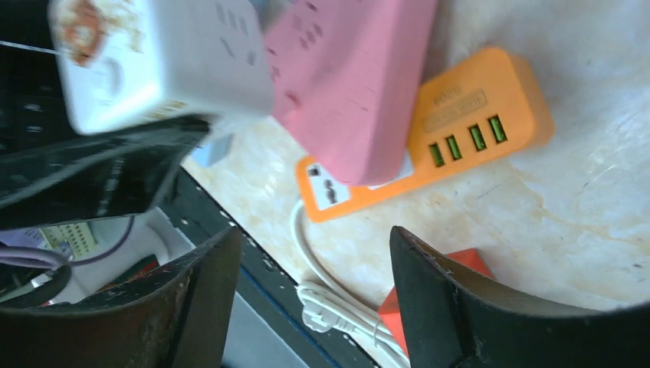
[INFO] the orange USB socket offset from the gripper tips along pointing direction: 42 mm.
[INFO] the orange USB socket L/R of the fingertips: Right.
